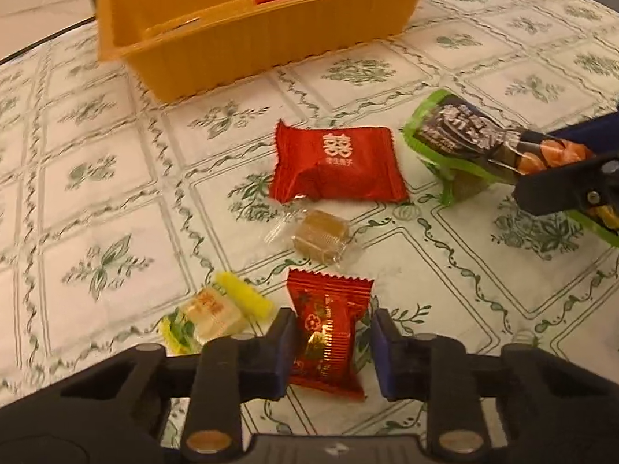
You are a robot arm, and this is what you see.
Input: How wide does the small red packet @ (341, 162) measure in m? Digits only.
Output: 0.036
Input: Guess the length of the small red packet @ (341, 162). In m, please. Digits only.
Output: 0.062
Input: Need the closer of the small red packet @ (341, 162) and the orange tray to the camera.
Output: small red packet
